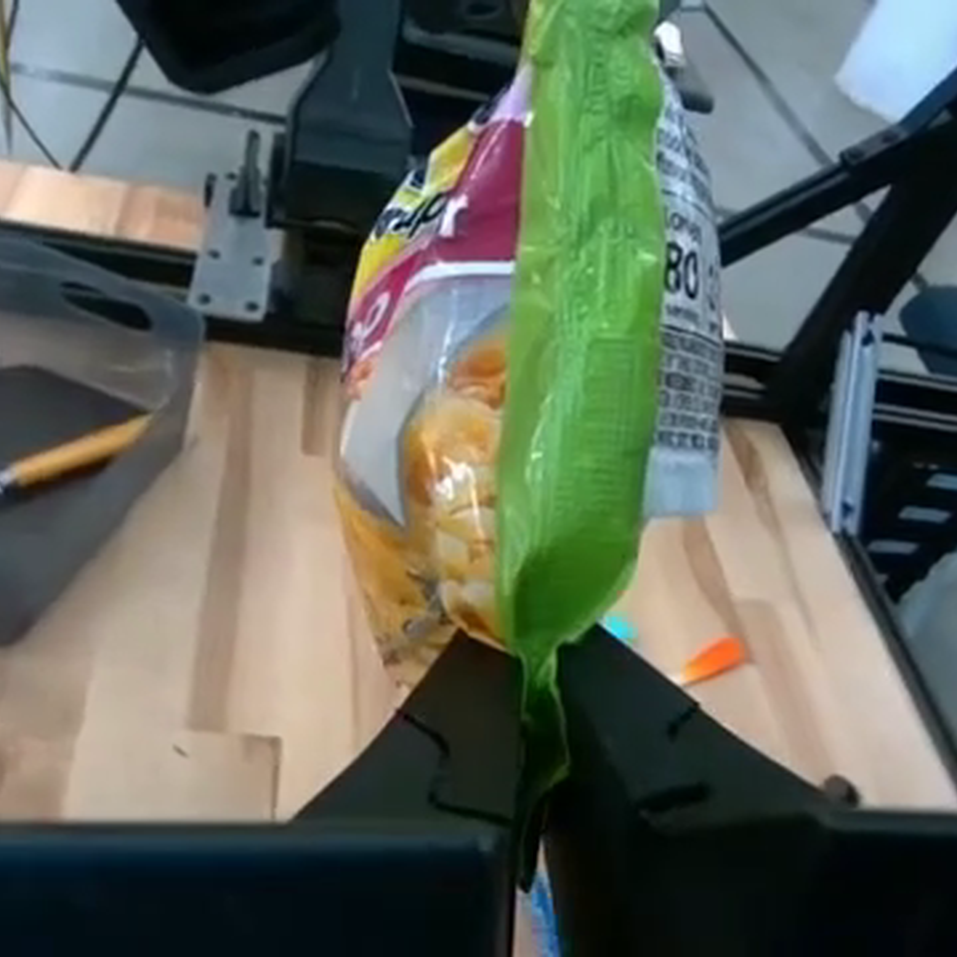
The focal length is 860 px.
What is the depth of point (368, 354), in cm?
10.8
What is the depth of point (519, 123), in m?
0.099
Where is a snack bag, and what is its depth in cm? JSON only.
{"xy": [535, 304], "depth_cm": 9.0}
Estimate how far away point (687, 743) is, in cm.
6.9
